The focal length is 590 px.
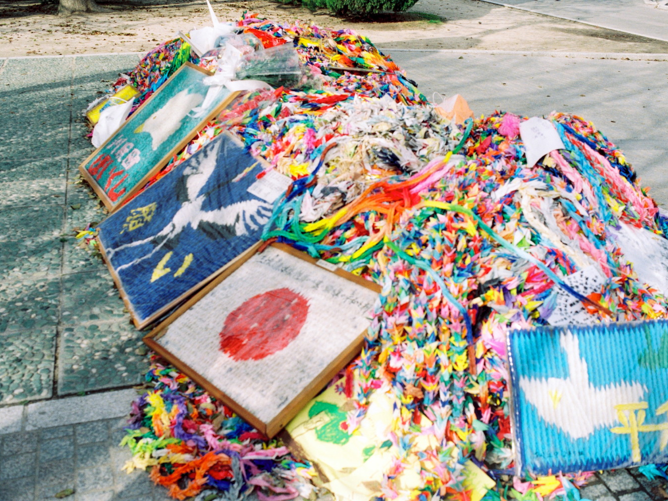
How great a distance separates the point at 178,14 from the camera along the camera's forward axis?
1496cm

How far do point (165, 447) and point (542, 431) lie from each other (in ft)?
5.13

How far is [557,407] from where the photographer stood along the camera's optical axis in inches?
95.0

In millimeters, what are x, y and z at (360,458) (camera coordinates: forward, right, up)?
(2427, 111, -860)

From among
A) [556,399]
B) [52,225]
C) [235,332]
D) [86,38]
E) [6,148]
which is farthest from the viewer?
[86,38]

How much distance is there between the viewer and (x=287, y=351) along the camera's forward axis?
2.74 metres

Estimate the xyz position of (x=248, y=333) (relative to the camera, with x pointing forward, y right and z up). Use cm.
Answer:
(287, -42, -41)

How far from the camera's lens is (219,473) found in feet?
7.73

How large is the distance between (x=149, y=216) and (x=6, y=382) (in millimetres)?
1400

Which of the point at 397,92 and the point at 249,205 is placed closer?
the point at 249,205

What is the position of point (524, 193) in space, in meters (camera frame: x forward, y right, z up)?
(3.02, 0.98, 0.29)

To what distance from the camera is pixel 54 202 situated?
4827 millimetres

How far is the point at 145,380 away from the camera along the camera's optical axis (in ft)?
9.51

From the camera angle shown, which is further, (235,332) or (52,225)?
(52,225)

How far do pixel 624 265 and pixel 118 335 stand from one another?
2.72m

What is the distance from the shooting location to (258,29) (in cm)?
553

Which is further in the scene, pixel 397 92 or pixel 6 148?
pixel 6 148

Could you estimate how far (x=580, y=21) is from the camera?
15654 mm

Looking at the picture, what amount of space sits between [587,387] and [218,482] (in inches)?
61.7

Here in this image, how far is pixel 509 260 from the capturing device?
2.74m

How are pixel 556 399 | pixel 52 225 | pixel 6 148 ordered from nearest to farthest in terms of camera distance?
pixel 556 399 → pixel 52 225 → pixel 6 148

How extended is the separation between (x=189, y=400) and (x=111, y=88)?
5731mm

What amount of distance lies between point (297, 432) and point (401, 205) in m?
1.30
